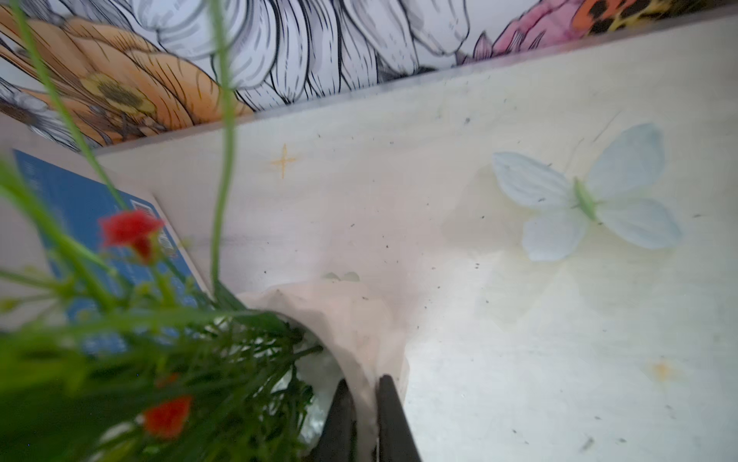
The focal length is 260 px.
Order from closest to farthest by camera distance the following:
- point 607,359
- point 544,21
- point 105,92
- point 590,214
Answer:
point 607,359
point 590,214
point 544,21
point 105,92

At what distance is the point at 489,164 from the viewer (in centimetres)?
21.2

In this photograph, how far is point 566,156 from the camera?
198 millimetres

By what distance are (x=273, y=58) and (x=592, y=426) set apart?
369mm

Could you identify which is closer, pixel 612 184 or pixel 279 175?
pixel 612 184

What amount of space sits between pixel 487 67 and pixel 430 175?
0.356ft

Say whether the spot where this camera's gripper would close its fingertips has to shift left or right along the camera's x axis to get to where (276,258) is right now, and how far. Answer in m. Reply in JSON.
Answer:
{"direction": "left", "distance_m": 0.083}

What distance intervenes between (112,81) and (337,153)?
0.874ft

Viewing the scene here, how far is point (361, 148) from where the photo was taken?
24.8 centimetres

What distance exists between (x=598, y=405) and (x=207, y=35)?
0.402 m

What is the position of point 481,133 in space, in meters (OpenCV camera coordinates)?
(0.101, -0.084, 0.220)

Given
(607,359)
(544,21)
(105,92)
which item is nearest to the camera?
(607,359)

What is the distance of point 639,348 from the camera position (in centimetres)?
16.2

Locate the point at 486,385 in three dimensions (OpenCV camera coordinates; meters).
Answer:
(0.086, 0.094, 0.180)

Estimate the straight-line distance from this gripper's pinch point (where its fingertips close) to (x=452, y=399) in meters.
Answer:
0.122

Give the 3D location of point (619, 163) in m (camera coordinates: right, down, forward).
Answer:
(0.186, -0.052, 0.187)

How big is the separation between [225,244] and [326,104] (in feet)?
0.568

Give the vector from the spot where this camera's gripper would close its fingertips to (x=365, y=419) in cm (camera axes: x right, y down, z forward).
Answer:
(0.0, 0.0, -1.7)

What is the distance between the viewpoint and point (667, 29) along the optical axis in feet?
0.655

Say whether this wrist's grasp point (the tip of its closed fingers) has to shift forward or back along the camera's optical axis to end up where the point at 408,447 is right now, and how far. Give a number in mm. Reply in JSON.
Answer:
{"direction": "back", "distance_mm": 32}

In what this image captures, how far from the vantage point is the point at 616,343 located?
0.166m

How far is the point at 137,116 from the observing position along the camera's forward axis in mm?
332

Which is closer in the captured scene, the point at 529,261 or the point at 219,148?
the point at 529,261

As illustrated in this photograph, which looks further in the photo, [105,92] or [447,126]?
[105,92]

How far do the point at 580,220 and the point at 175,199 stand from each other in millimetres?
392

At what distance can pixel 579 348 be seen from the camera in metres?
0.170

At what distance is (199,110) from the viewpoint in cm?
32.1
